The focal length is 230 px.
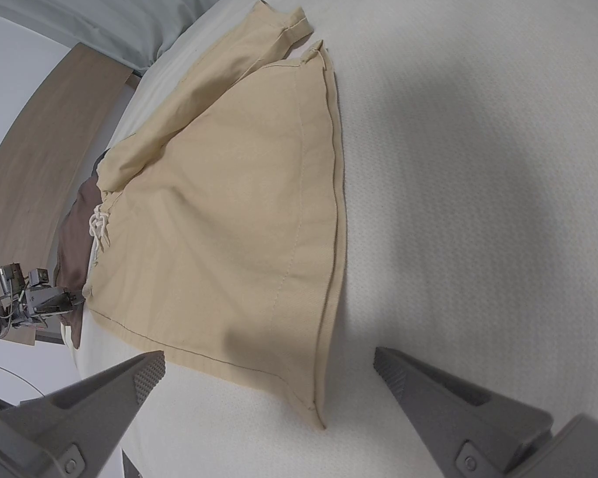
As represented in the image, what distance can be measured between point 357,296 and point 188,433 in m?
0.149

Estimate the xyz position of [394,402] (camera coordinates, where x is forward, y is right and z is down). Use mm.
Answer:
(70, 37, 59)

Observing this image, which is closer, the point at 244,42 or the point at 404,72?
the point at 404,72

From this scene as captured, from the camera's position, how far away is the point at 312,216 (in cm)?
11.2

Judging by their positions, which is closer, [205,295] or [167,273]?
[205,295]

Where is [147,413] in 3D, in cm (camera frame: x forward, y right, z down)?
(14.3, -13.1, 15.9)

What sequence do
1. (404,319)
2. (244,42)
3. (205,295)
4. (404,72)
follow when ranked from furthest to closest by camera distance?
(244,42) → (205,295) → (404,72) → (404,319)

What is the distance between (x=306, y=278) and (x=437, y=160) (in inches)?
3.02

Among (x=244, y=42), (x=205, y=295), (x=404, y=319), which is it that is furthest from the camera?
(x=244, y=42)

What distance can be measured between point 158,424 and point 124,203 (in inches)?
11.25

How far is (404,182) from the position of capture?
9.1 cm

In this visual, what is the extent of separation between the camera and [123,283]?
0.211 metres

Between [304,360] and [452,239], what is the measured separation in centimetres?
7.5

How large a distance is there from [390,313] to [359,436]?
51mm

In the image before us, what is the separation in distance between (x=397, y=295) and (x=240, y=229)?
96mm

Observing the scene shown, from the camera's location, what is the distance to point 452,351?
66 mm

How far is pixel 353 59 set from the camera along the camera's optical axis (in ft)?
0.406

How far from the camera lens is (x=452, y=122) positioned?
0.084m

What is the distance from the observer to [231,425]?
0.100 meters

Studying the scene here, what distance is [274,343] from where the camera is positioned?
0.101m

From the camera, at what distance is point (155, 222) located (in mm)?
193

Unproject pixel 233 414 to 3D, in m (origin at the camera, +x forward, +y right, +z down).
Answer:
(0.102, -0.033, 0.097)
